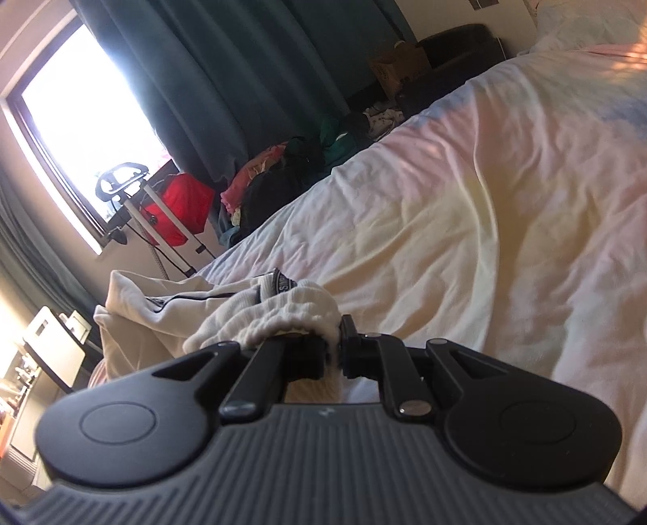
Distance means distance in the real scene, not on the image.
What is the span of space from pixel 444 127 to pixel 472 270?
37.7cm

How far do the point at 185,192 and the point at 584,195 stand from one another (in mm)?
1355

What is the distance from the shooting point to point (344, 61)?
1442 mm

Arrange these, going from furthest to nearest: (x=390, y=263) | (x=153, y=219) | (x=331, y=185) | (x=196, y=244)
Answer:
1. (x=196, y=244)
2. (x=153, y=219)
3. (x=331, y=185)
4. (x=390, y=263)

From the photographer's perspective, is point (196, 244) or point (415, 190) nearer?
point (415, 190)

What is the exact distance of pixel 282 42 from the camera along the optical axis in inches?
51.25

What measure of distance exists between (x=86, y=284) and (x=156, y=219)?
3.226 ft

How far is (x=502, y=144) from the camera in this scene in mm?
390

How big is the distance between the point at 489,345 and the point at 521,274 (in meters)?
0.078

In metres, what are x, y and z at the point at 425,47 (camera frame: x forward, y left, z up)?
(1.281, -0.509, 1.111)

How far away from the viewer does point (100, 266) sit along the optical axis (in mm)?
1491

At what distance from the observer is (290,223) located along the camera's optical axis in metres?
0.588

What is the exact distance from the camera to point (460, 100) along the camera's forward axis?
0.576 metres

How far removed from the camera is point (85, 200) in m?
1.405

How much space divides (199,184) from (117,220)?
2.418 feet

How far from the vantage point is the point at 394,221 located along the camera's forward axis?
418mm

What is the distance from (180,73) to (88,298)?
1459 millimetres

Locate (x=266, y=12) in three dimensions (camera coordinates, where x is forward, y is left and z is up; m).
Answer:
(1.198, 0.343, 1.295)

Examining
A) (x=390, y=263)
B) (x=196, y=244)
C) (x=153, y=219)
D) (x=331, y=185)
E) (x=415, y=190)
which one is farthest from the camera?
(x=196, y=244)

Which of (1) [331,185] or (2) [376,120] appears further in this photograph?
(2) [376,120]

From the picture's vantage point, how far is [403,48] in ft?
4.154

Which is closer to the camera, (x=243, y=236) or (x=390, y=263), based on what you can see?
(x=390, y=263)

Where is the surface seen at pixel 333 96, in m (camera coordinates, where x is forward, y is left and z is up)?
(1.486, -0.015, 0.863)
